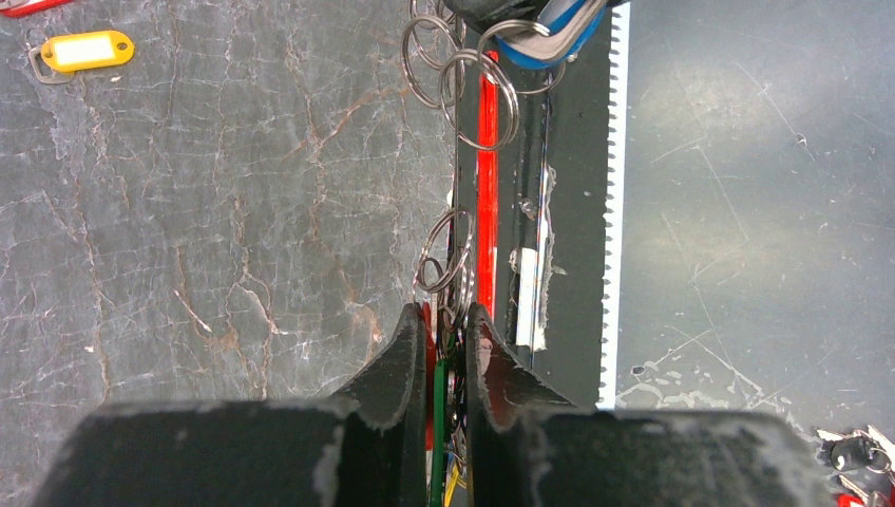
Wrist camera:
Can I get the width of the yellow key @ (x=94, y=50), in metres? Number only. 0.022
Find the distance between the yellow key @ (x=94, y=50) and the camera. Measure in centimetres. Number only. 28.0
